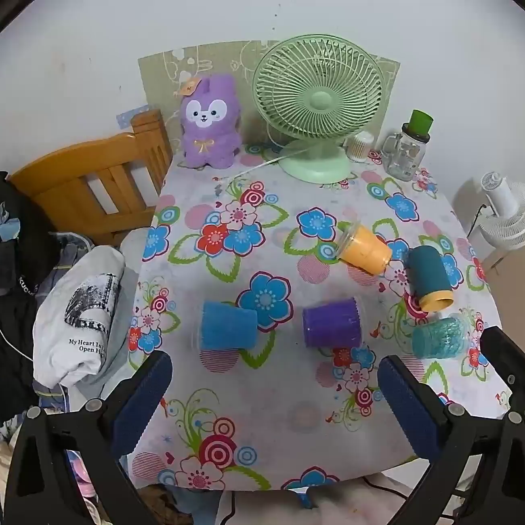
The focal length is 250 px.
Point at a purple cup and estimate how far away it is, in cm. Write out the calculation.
Location: (332, 323)
Opposite edges: (303, 329), (360, 322)
Size in the image = sqrt((360 - 303)^2 + (329 - 322)^2) = 57 px
Real size ≈ 7.2 cm
Distance = focal length * real size / size in the image = 250 * 7.2 / 57 = 31.6 cm
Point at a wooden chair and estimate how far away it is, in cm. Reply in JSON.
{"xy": [75, 161], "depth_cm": 45.9}
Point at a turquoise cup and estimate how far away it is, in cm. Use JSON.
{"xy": [438, 336], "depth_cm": 29.4}
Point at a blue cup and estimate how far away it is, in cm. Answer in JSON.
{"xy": [228, 325], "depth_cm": 29.6}
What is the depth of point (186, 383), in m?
0.314
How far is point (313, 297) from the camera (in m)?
0.381
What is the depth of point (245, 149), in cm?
56.4
